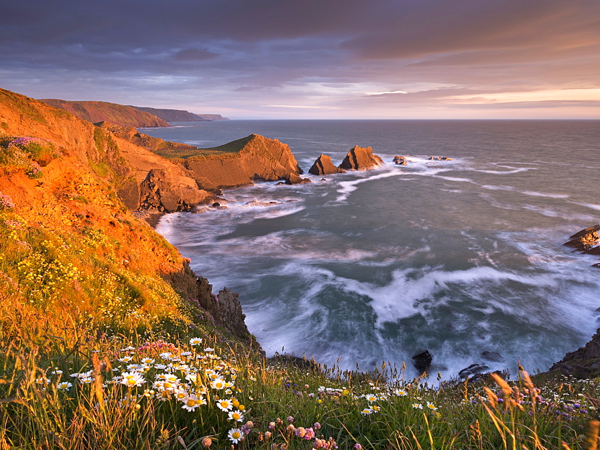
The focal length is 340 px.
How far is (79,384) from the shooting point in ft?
9.04

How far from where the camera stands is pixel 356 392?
415 cm

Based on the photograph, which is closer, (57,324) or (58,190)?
(57,324)

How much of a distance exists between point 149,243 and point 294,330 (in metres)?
9.19

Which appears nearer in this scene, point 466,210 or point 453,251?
point 453,251

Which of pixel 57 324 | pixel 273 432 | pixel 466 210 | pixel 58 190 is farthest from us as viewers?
pixel 466 210

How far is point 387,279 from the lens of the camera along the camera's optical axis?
25.6 m

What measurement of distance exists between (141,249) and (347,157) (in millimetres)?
67946

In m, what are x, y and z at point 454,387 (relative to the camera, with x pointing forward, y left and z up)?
(11.12, -5.06, -5.34)

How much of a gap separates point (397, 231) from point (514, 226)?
1327 centimetres

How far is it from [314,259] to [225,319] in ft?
51.9

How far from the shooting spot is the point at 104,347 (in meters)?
3.78

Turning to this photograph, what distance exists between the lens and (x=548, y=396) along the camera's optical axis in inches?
260

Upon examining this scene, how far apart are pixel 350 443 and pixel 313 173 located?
7003cm

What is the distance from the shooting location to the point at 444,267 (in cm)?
2722

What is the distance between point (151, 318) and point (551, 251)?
112 feet

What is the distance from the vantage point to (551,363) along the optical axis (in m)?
16.5

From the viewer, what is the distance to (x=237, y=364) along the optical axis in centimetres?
447

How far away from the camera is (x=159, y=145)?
77.2 m

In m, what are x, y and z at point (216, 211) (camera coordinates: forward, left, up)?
(45.72, 11.20, 1.80)

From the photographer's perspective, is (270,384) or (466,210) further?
(466,210)

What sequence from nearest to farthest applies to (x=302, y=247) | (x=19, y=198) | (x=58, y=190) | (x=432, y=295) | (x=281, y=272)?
(x=19, y=198) < (x=58, y=190) < (x=432, y=295) < (x=281, y=272) < (x=302, y=247)

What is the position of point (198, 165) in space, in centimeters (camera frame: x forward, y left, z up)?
(5600, 1656, 977)
